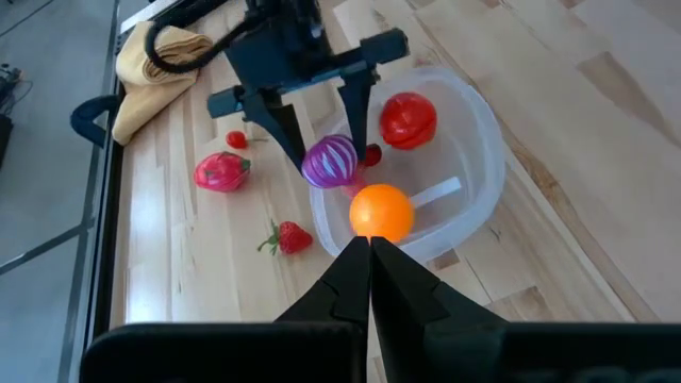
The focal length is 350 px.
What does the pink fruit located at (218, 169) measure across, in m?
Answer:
My estimate is 0.06 m.
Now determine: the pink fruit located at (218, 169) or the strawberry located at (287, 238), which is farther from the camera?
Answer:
It would be the pink fruit.
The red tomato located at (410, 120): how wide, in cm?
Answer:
About 5 cm.
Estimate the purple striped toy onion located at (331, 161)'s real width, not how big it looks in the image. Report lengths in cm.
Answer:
5 cm, roughly.
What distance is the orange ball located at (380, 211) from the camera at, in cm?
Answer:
About 28 cm.
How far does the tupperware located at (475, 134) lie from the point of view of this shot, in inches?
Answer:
The tupperware located at (475, 134) sits about 13 in away.
